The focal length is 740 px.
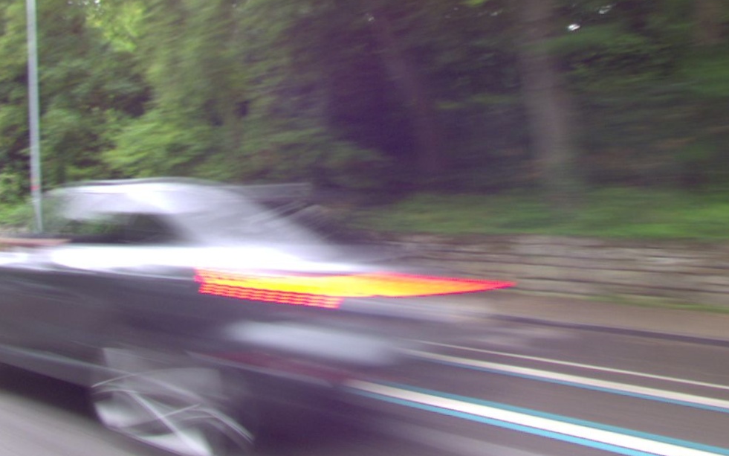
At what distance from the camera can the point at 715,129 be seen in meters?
14.5

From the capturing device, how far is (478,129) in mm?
18824

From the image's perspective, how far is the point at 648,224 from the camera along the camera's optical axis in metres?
11.3

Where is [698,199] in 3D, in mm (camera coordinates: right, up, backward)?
(5399, 463, -12261)

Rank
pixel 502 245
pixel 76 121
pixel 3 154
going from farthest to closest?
1. pixel 3 154
2. pixel 76 121
3. pixel 502 245

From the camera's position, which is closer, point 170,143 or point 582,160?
point 582,160

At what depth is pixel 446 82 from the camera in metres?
20.0

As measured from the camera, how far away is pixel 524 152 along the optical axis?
16657 millimetres

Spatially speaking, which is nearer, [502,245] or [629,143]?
[502,245]

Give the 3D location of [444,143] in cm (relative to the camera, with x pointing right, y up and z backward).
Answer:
(181, 190, -1691)

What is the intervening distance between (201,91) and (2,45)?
1023 cm

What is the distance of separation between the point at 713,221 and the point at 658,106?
20.8ft

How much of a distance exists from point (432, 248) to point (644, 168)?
11.7 meters

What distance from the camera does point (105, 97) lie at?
26.1 m

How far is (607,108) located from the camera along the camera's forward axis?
1731 centimetres

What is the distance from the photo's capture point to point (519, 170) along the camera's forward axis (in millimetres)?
15724

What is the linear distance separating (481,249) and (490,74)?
16755 millimetres

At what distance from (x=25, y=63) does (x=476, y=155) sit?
15748 mm

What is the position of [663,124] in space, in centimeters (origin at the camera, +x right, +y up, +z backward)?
(612, 207, -1539)

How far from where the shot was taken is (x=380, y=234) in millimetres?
3546

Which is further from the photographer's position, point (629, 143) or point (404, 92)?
point (404, 92)

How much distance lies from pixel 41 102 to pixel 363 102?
41.3 ft

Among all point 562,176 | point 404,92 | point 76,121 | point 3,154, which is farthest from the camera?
point 3,154
